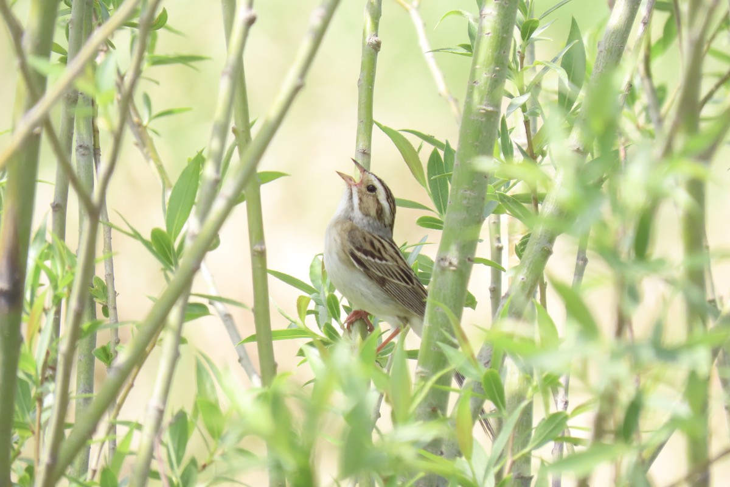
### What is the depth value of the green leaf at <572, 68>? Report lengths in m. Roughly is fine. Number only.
0.58

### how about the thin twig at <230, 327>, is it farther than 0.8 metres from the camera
No

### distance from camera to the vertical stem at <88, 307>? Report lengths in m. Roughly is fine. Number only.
0.55

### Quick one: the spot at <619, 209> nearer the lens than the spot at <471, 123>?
Yes

